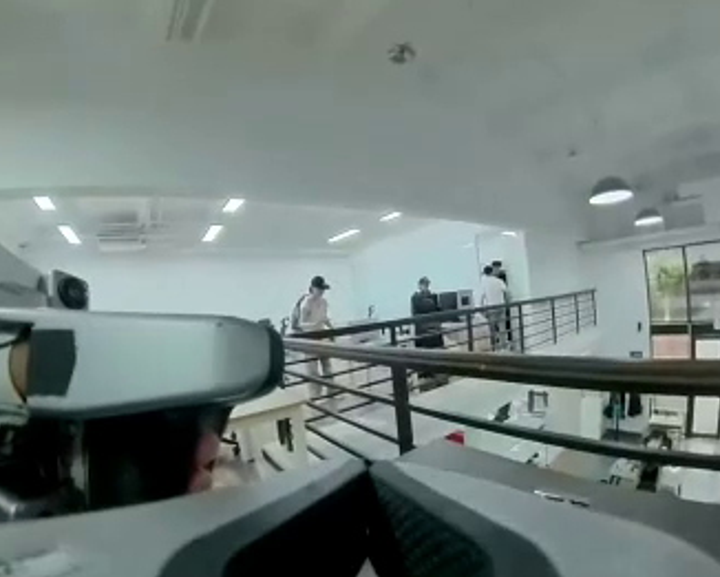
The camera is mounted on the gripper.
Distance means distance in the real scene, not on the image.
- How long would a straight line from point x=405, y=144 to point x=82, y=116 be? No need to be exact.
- Approximately 2.8 meters.
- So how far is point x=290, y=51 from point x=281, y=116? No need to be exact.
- Approximately 0.6 meters.
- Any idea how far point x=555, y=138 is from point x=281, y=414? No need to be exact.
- Approximately 4.9 meters.
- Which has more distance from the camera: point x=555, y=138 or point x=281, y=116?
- Point x=555, y=138.
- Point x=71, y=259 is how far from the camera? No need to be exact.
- Approximately 5.0 meters.
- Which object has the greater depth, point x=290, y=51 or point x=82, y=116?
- Point x=290, y=51.
